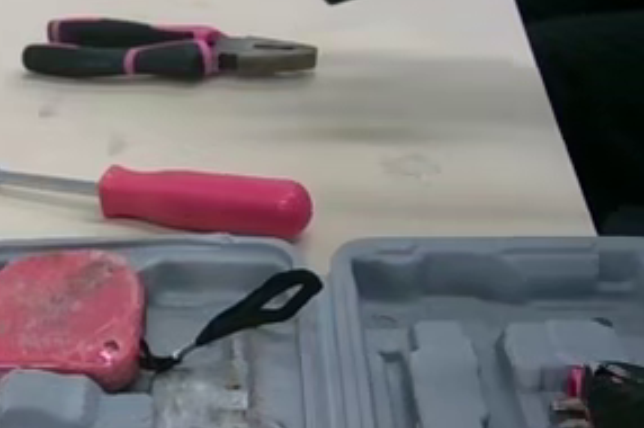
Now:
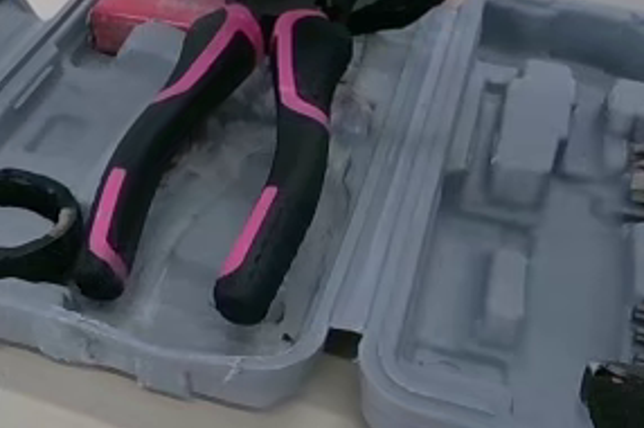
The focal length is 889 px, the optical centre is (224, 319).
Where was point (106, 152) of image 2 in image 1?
out of view
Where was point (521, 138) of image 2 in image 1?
out of view
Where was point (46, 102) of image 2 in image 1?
out of view
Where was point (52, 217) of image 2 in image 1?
out of view
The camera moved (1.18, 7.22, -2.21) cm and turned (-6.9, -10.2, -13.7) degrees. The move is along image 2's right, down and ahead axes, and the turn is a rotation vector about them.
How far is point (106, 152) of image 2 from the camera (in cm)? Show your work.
Same point in image 1: out of view, so can't triangulate
Depth by eye ≈ 25.4 cm
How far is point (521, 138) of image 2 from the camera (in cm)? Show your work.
Same point in image 1: out of view, so can't triangulate
Depth by eye ≈ 25.4 cm
